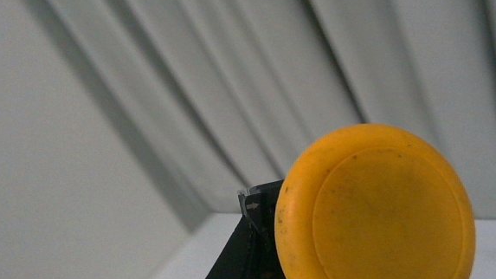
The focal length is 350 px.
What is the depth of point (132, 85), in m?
0.797
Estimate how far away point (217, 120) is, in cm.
69.3
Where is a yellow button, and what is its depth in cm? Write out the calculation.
Location: (375, 223)
Endpoints: (275, 232), (473, 232)
Apparent size = 473 - 275 = 198 px
Actual size ≈ 3.8 cm
Distance = focal length · actual size / apparent size = 350 · 3.8 / 198 = 6.7 cm
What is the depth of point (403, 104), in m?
0.448
